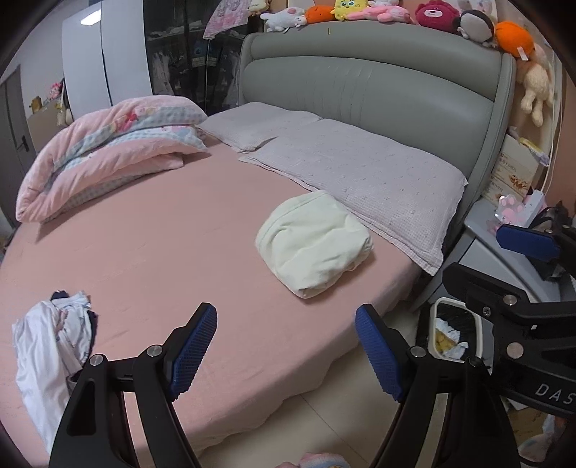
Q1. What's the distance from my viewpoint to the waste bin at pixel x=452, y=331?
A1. 47.4 centimeters

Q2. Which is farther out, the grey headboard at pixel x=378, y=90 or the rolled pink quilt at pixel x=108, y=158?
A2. The grey headboard

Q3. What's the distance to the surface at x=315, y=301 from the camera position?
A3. 35.8 centimeters

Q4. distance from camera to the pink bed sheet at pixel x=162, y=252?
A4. 44.0 centimeters

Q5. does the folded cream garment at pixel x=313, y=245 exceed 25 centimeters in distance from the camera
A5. Yes

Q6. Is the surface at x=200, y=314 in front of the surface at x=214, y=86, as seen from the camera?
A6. Yes

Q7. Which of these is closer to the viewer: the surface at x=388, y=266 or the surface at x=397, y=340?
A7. The surface at x=397, y=340

